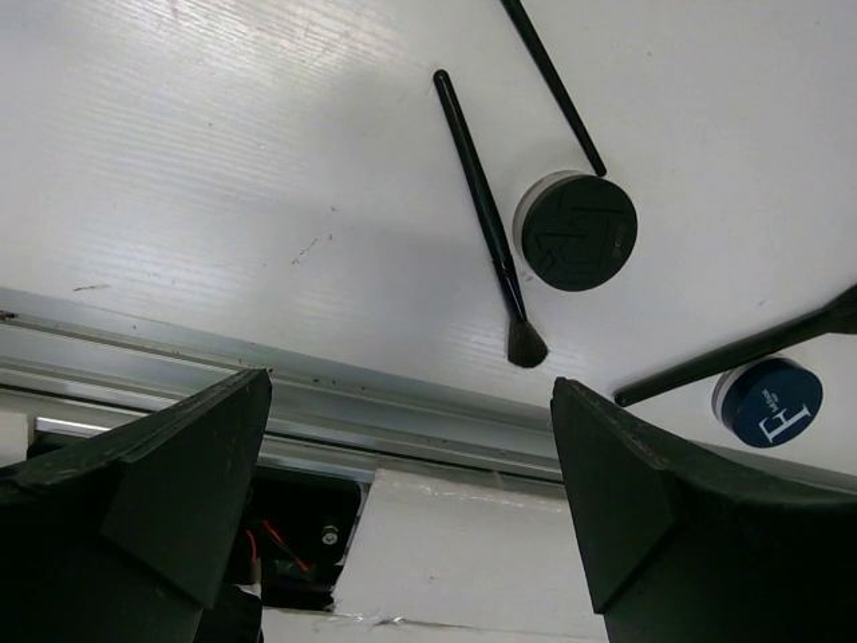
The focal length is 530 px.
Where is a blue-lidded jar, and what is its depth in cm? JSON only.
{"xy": [766, 401], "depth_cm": 34.5}
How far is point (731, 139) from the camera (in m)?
0.295
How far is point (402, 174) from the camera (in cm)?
27.7
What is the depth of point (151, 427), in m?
0.097
